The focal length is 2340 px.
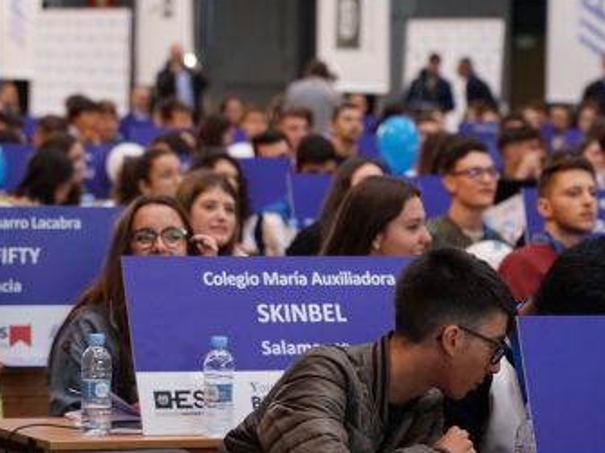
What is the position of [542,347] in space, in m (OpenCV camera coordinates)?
(0.54, 0.27, 5.24)

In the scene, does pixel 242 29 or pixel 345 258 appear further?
pixel 242 29

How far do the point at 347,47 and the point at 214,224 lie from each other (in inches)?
644

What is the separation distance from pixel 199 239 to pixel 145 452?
2.55 metres

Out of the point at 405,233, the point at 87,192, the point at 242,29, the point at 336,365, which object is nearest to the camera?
the point at 336,365

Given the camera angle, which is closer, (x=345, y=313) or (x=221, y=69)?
(x=345, y=313)

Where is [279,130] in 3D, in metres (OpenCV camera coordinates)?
(-0.17, -0.69, 16.80)

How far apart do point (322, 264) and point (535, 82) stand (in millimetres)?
36964

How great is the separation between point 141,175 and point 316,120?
12755mm

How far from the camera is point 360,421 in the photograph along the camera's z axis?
5349 millimetres

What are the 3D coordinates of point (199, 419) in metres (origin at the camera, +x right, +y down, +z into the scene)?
(-0.30, 0.55, 6.70)

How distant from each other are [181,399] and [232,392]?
0.15 m

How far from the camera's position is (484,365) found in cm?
526

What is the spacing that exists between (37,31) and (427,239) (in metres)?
22.3

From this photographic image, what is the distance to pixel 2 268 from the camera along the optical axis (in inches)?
360

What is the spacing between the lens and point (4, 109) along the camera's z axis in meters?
21.2

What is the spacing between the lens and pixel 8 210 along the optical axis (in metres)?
9.28

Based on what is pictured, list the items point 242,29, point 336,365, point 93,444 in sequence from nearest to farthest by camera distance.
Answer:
1. point 336,365
2. point 93,444
3. point 242,29

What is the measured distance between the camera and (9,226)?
923 centimetres

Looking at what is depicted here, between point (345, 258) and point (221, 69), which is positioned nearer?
point (345, 258)

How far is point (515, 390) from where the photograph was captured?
5862mm

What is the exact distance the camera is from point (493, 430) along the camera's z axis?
5.82m

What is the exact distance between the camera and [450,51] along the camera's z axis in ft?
91.8
